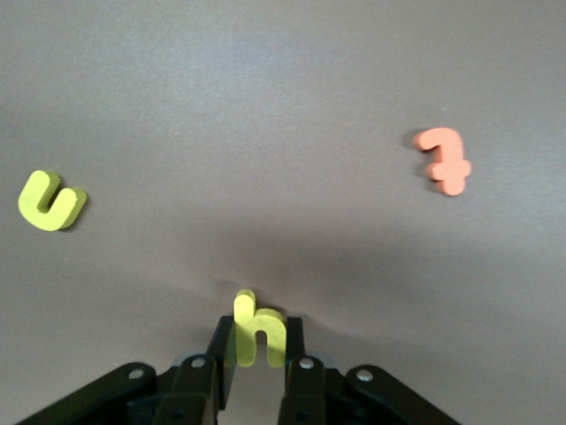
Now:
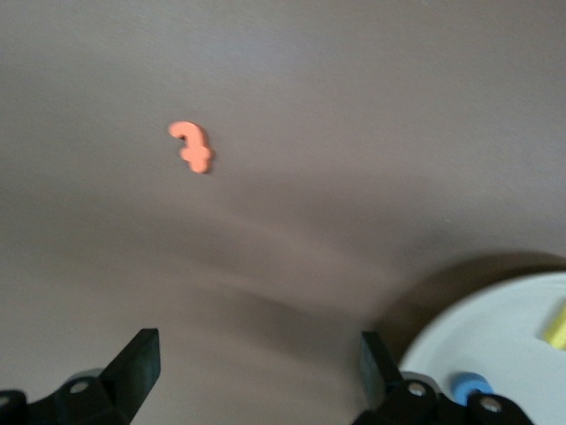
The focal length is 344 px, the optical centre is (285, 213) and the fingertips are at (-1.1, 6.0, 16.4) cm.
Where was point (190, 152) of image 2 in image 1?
[445, 168]
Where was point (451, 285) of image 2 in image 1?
out of view
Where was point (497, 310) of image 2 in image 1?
out of view
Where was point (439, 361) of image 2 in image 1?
out of view
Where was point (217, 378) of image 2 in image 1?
out of view
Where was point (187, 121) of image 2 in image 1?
[443, 127]
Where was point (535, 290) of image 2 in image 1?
out of view
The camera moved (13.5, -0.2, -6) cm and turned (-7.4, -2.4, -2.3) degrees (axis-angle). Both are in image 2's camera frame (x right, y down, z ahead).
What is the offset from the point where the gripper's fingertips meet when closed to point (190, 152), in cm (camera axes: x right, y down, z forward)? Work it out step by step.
Same point in image 1: (445, 168)
Lens distortion: small
Corrected for the turn = (445, 168) rotated by (7.4, 2.4, 2.3) degrees = (470, 127)
Parallax in x = 470 - 190 = 280 px
Pixels from centre = 470 - 285 = 185 px
Depth = (focal length * move right - pixels from centre * move ahead) / parallax = (344 * 13.5 - 185 * (-6)) / 280 = (4644 - (-1110)) / 280 = 5754 / 280 = 20.6 cm
Right of the camera = (x - centre x) * depth / focal length = (190 - 285) * 20.6 / 344 = -5.7 cm
Down from the camera = (y - centre y) * depth / focal length = (152 - 213) * 20.6 / 344 = -3.7 cm
Offset = (right, down, depth) - fingertips = (-5.7, -3.7, 20.6) - (-1.1, 6.0, 16.4) = (-4.6, -9.7, 4.2) cm
Between the fingers? no
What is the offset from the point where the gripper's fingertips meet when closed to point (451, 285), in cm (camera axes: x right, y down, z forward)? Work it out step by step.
Same point in image 1: out of view, so can't triangulate
Depth ≈ 21.9 cm
Right of the camera = (x - centre x) * depth / focal length = (451 - 285) * 21.9 / 344 = 10.6 cm
Down from the camera = (y - centre y) * depth / focal length = (285 - 213) * 21.9 / 344 = 4.6 cm
Offset = (right, down, depth) - fingertips = (10.6, 4.6, 21.9) - (-1.1, 6.0, 16.4) = (11.7, -1.4, 5.5) cm
Between the fingers? no
